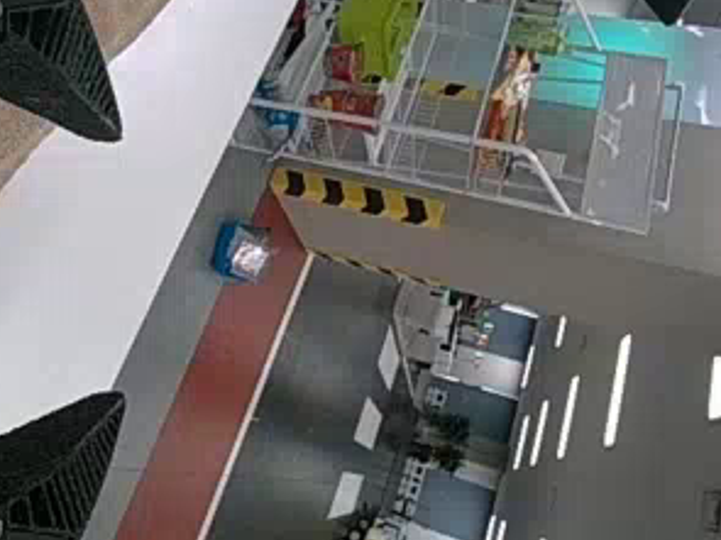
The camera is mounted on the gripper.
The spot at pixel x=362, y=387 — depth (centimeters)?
About 614.8 centimeters.

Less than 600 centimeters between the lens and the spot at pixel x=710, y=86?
Yes.

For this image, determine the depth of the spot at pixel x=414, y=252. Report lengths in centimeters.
264.9 centimeters from the camera.

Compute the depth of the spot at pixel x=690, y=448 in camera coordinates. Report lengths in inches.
Its depth is about 157.1 inches.

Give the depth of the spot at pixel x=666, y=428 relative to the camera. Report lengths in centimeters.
I'd estimate 451.0 centimeters.

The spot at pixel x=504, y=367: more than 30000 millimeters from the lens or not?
No.

